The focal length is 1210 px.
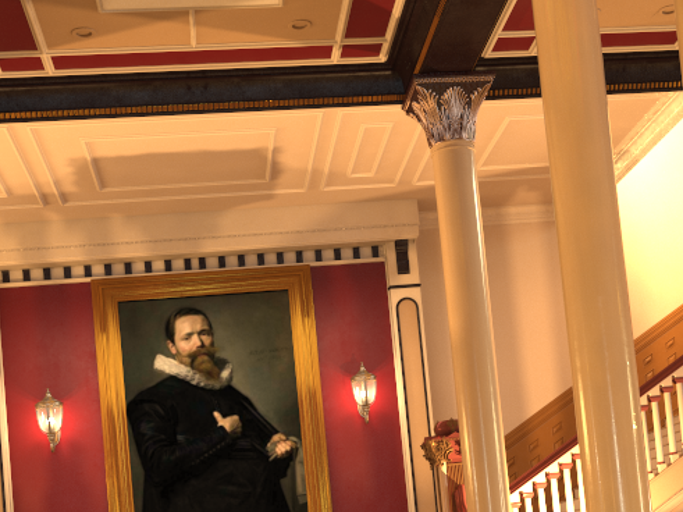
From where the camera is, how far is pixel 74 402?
1404 centimetres

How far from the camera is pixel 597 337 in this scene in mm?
6369

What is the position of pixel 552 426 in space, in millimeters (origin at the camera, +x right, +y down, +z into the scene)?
(2641, 2083, 14706)

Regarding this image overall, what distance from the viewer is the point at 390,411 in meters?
14.3

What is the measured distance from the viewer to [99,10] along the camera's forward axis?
913 centimetres

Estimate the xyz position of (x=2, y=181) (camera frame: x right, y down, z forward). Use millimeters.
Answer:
(-3398, -697, 12731)

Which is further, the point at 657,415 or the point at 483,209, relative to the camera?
the point at 483,209

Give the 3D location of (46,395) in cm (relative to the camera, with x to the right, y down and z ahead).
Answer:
(-328, 158, 1378)

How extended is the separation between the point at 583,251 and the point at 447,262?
11.0 ft

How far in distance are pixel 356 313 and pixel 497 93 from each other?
4.62 m

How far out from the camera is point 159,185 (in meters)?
13.3

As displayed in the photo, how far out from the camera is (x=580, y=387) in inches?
251

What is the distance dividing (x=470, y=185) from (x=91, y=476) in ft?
20.7

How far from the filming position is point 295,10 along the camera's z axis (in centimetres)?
941

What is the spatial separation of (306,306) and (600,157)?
8181 millimetres

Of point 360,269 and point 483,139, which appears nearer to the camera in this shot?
point 483,139

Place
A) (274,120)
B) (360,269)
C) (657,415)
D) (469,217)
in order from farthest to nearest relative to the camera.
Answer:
(360,269)
(274,120)
(657,415)
(469,217)

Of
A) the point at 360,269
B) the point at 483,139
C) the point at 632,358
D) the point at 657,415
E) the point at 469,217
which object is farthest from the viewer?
the point at 360,269

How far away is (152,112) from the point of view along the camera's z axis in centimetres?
1029

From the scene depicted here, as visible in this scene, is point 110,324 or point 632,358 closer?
point 632,358

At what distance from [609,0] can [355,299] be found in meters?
5.84

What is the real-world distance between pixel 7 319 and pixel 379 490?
4718mm

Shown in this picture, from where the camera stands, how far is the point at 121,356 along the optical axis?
14192 millimetres
